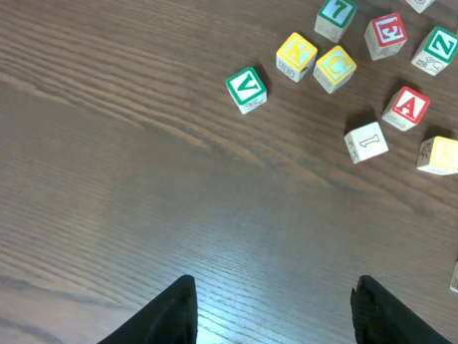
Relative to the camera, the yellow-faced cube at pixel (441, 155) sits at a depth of thirty-one centimetres.
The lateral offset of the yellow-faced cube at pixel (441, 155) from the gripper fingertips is sixteen centimetres right.
